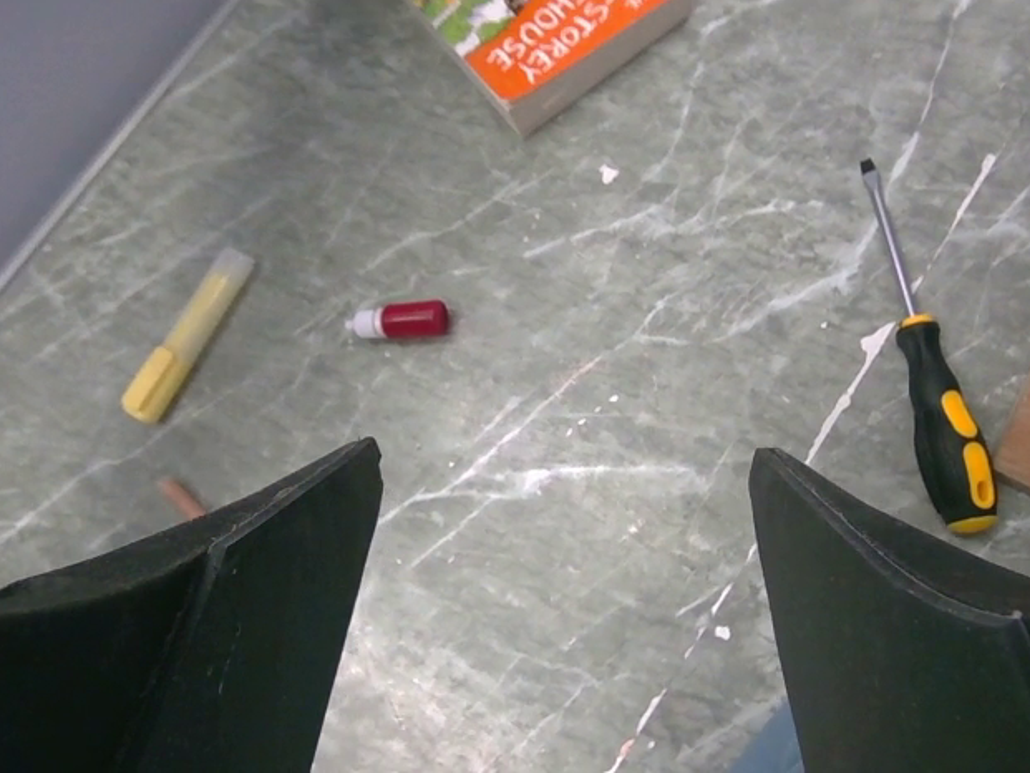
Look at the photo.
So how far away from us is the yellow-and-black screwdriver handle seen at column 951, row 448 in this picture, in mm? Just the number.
318
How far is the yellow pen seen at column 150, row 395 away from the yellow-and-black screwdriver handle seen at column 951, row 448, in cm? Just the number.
43.8
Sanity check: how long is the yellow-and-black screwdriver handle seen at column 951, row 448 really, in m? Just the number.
0.104
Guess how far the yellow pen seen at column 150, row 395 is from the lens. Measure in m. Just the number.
0.427
